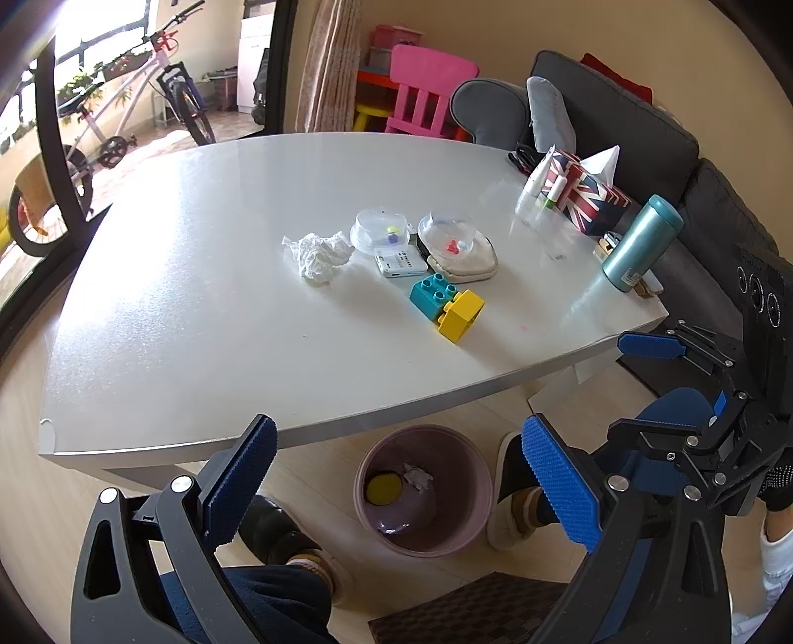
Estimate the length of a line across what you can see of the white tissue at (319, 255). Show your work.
Physical size ~ 4.2 cm
Edge pixels: (316, 234), (323, 283)
Size in the image = sqrt((323 - 316)**2 + (283 - 234)**2) = 49 px
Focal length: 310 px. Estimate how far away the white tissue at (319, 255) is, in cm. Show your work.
Depth = focal length * physical size / size in the image = 310 * 4.2 / 49 = 26.6 cm
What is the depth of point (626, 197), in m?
0.41
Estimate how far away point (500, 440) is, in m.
0.69
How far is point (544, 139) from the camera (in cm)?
61.0
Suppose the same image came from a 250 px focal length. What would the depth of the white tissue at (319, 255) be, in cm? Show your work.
Depth = focal length * physical size / size in the image = 250 * 4.2 / 49 = 21.4 cm
